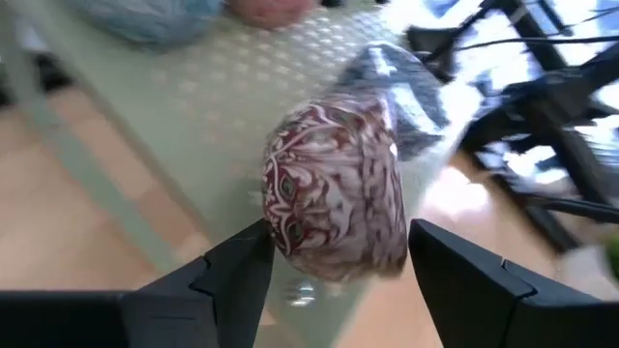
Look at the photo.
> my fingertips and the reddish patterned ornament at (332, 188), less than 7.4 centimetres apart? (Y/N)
Y.
